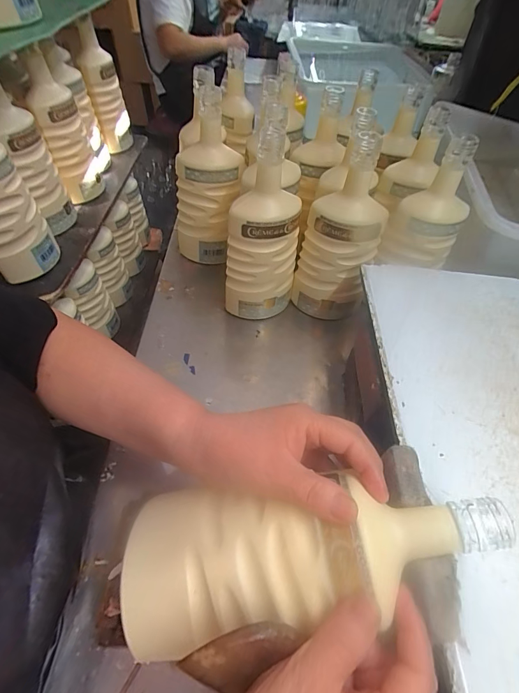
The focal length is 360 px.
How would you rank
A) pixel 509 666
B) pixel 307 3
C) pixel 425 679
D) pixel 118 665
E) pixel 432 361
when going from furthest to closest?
pixel 307 3 → pixel 432 361 → pixel 118 665 → pixel 509 666 → pixel 425 679

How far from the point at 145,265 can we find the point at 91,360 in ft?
2.310

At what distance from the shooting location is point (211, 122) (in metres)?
0.478

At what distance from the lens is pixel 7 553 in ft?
0.755

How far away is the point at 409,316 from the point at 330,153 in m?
0.289

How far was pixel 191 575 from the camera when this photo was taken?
234 mm

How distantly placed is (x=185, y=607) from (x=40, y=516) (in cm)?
12.1

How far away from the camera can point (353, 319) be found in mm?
583

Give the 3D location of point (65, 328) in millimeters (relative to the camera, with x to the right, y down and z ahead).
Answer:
(-180, -16, 337)

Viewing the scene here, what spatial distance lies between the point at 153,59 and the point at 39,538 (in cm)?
150.5

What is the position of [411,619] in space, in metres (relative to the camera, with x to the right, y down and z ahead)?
(0.088, 0.159, 0.211)

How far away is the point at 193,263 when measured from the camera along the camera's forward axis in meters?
0.637

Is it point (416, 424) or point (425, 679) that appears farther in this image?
point (416, 424)

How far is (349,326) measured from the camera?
57.4 cm

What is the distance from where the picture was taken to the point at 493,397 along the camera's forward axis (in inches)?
14.16

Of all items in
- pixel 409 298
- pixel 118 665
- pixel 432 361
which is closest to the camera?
pixel 118 665

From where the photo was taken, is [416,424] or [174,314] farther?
[174,314]

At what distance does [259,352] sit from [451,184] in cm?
33.4

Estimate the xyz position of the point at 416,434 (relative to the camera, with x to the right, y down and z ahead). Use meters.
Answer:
(0.140, 0.079, 0.323)

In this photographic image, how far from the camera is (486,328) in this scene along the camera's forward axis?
0.425 metres

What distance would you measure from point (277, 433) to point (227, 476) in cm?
4.5

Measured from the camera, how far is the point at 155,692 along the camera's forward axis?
0.962ft

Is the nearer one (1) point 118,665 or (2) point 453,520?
(2) point 453,520
